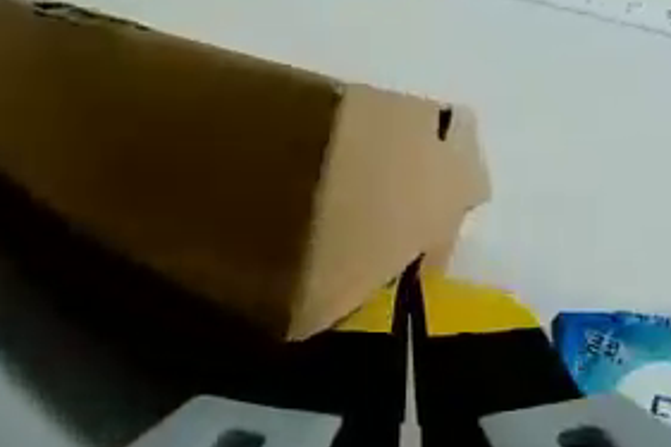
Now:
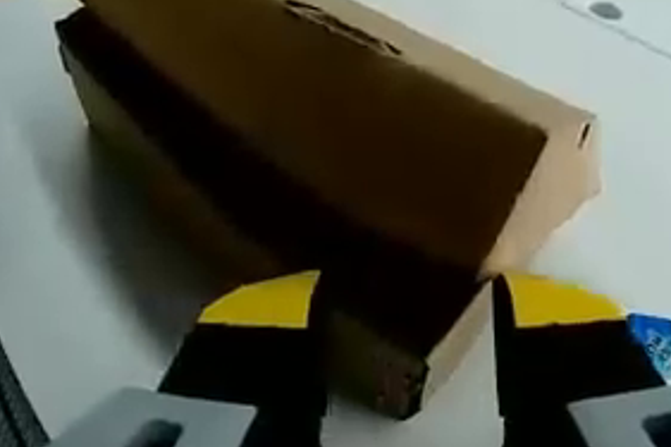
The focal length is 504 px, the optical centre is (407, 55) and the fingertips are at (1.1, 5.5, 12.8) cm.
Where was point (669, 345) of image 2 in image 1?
[615, 338]
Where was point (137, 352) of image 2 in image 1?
out of view
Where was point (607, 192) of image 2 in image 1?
[502, 187]
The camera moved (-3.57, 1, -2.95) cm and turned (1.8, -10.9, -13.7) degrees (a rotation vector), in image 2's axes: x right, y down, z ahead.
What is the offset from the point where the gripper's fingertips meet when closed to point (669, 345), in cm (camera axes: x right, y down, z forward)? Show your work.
Same point in image 1: (615, 338)
Lens distortion: too large to triangulate
Estimated depth ≈ 18.4 cm
Right of the camera ≈ 12.3 cm
Down from the camera ≈ 13.6 cm
From the fingertips = (right, down, depth) − fingertips = (12.3, 13.6, 18.4) − (1.1, 5.5, 12.8) = (11.2, 8.1, 5.6) cm
Between the fingers? no
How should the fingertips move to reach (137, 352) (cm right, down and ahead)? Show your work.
Same point in image 1: out of view, so can't triangulate
Estimated depth ≈ 19.2 cm
Right of the camera ≈ -13.5 cm
Down from the camera ≈ 14.8 cm
From the fingertips = (right, down, depth) − fingertips = (-13.5, 14.8, 19.2) − (1.1, 5.5, 12.8) = (-14.6, 9.3, 6.4) cm
Between the fingers? no
